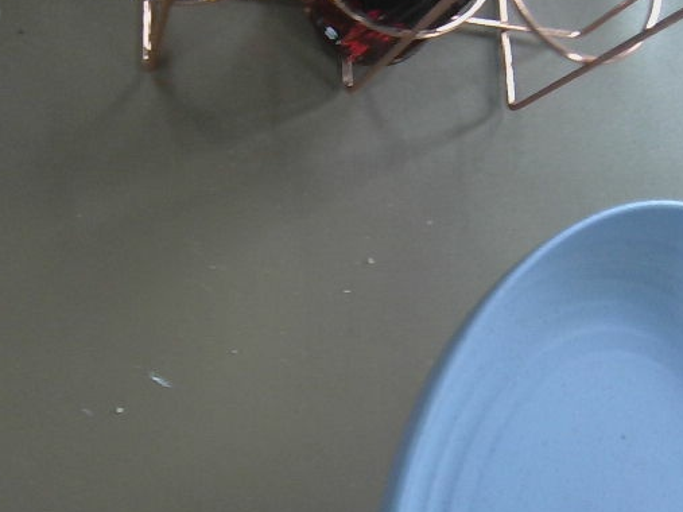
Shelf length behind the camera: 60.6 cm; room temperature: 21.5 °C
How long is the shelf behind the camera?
60.6 cm
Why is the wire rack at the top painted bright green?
The wire rack isn't green; it's a shiny copper colour.
Guess how far the blue-grey plate located at (592, 456) is from the lens. A rough figure will do.
21 centimetres.
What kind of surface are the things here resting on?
A plain greyish surface
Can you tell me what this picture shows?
A light blue dish and part of a copper-coloured wire rack holding something dark red sit on a greyish surface with a few small crumbs or specks.
